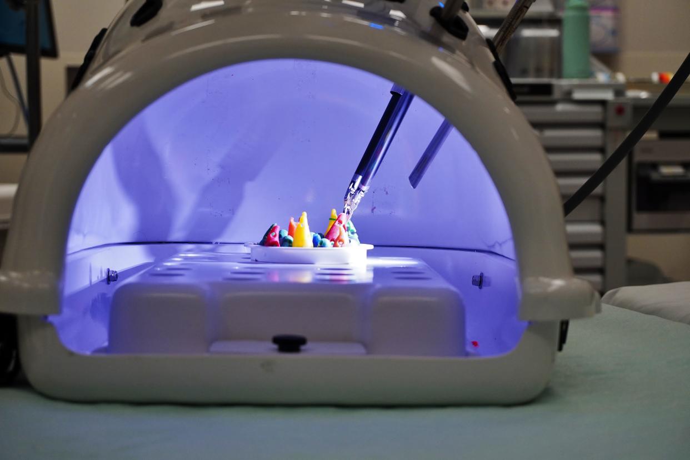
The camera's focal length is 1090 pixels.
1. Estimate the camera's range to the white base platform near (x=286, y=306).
51.4 cm
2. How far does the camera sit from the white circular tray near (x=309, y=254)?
61.2 cm
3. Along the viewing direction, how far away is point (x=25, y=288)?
47.4 cm
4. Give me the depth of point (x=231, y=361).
47.7 cm
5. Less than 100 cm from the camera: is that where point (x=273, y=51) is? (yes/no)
yes
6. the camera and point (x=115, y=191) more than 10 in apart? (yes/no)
yes
